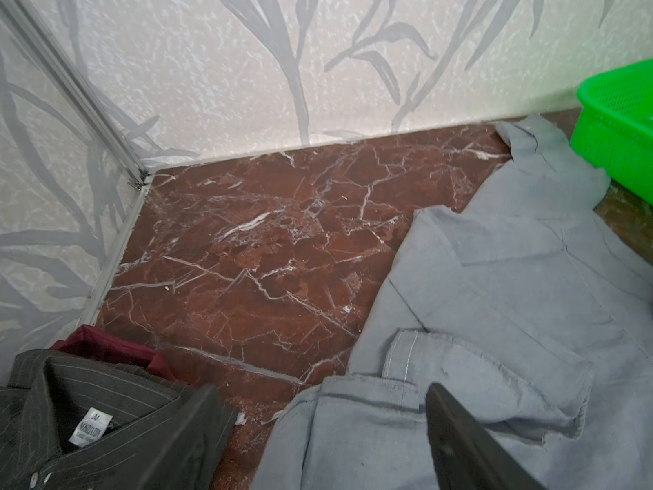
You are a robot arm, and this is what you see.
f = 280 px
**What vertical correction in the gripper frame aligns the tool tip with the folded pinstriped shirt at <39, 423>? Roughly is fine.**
down 0.17 meters

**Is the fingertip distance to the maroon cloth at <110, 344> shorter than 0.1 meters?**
no

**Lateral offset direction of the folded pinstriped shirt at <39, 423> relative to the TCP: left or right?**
left

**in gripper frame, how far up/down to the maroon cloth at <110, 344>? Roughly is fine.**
down 0.16 meters

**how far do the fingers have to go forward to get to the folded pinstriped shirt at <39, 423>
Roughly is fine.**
around 0.10 meters

